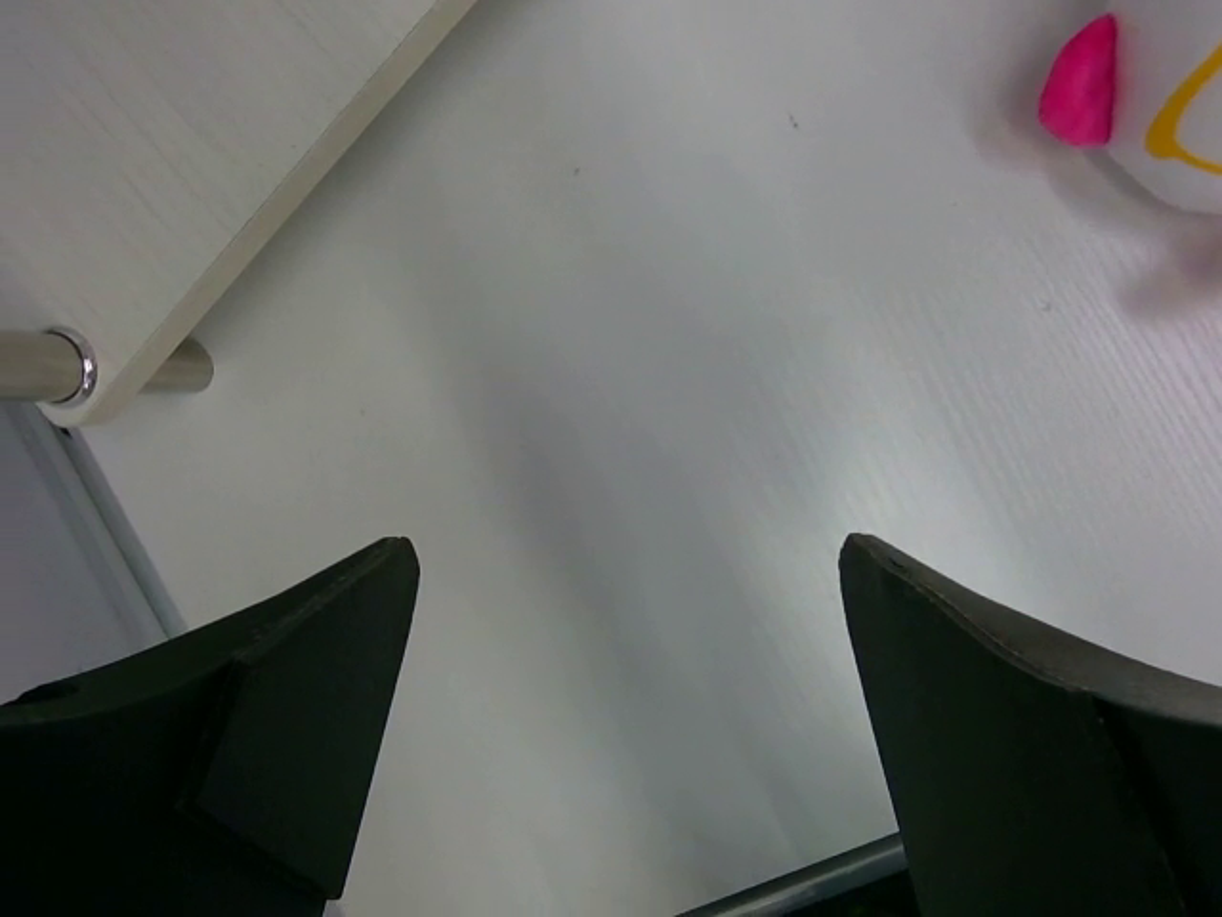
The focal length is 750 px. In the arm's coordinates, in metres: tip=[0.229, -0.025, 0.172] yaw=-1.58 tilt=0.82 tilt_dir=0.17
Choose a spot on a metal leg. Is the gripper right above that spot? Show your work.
Metal leg: pixel (44, 363)
Where the gripper would land: (704, 480)
Offset right in the picture ≈ -0.223 m
Offset up in the picture ≈ 0.046 m
Picture right, in the arm's axes = (cos(yaw), sin(yaw)) = (cos(-1.58), sin(-1.58)) = (-0.009, -1.000)
Picture up, in the arm's axes = (-sin(yaw), cos(yaw)) = (1.000, -0.009)
Move = offset right * picture right + offset up * picture up = -0.223 * (-0.009, -1.000) + 0.046 * (1.000, -0.009) = (0.048, 0.223) m
Target = tip + move = (0.229, -0.025) + (0.048, 0.223) = (0.277, 0.198) m
Distance to move = sqrt(0.048^2 + 0.223^2) = 0.228 m
Lined up (within 0.02 m)? 0.228 >= 0.02, so no
